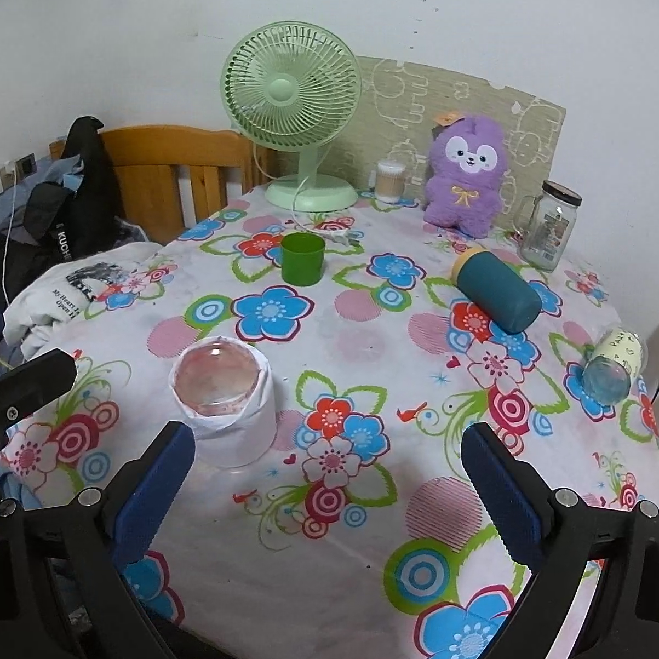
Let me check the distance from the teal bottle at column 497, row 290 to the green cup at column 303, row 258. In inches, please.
Looks like 8.6 inches.
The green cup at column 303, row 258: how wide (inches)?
That'd be about 1.9 inches.
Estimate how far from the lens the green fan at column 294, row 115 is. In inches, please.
It's about 16.2 inches away.
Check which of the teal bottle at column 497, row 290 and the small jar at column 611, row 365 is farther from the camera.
The farther one is the teal bottle.
